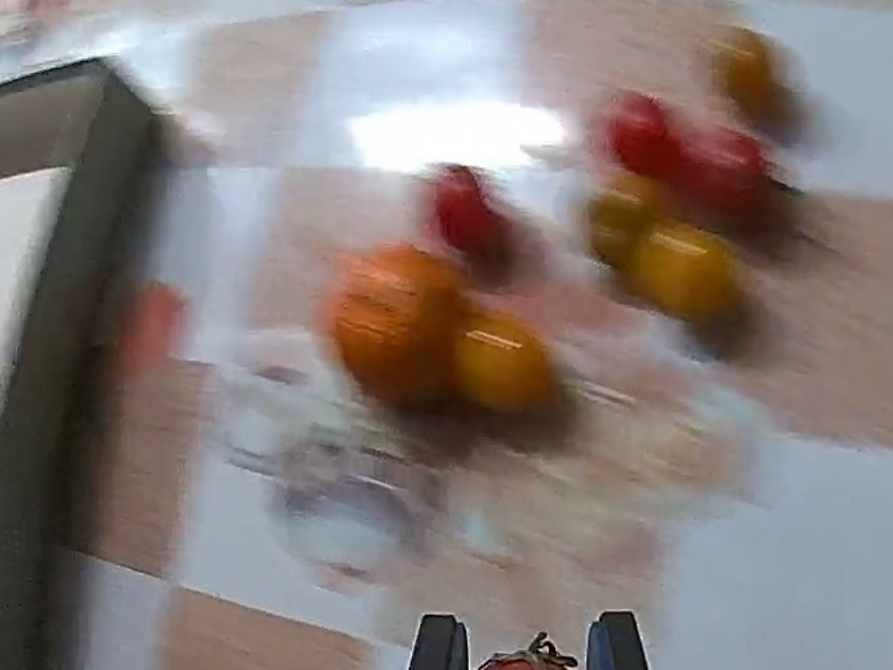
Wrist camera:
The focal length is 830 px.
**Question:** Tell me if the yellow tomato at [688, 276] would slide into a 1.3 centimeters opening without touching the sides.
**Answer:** no

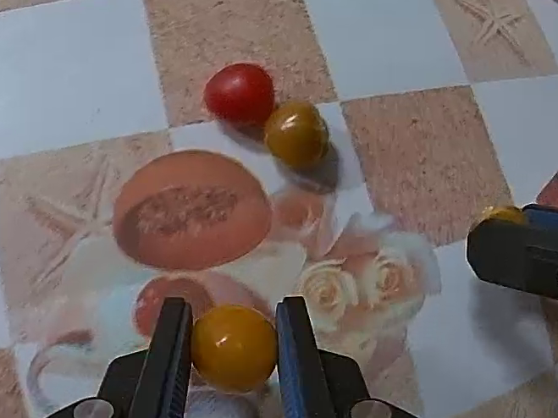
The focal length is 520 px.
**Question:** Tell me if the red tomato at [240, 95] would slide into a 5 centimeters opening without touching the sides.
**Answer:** yes

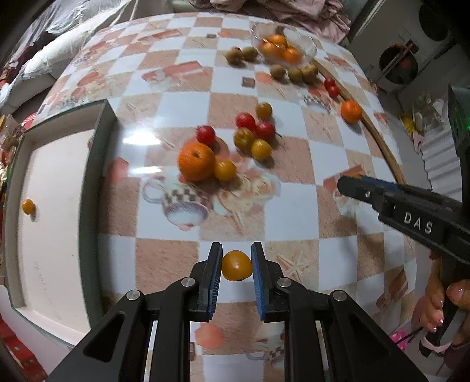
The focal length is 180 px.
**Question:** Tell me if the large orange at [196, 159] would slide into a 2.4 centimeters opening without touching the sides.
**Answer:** no

